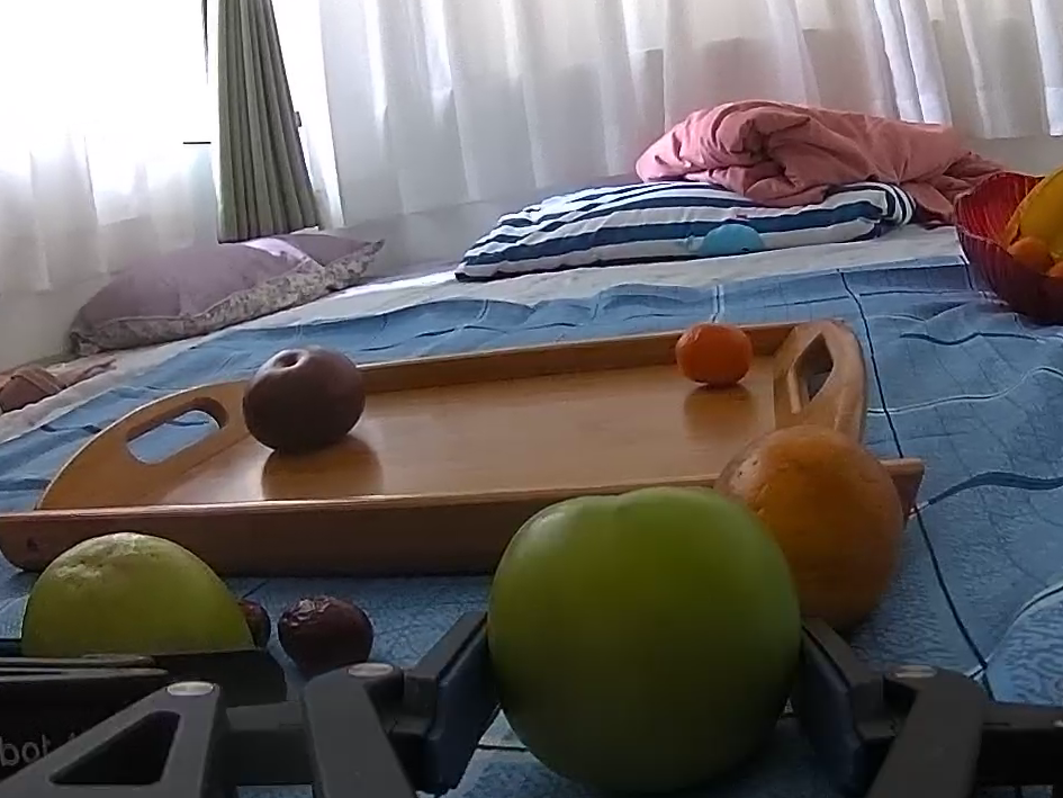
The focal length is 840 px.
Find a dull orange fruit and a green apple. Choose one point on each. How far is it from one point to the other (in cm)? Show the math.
Dull orange fruit: at (832, 509), depth ≈ 18.6 cm
Green apple: at (645, 616), depth ≈ 11.4 cm
Offset across the image ≈ 4.3 cm
Depth offset = 18.6 − 11.4 = 7.2 cm
Distance = √(offset across the image² + depth offset²) = √(4.3² + 7.2²) = 8.4 cm
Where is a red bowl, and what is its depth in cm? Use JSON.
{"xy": [1051, 301], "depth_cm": 51.3}
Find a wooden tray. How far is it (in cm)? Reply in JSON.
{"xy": [464, 448], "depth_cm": 37.6}
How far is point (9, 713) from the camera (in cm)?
9.9
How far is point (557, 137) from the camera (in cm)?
179.1
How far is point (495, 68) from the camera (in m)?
1.764
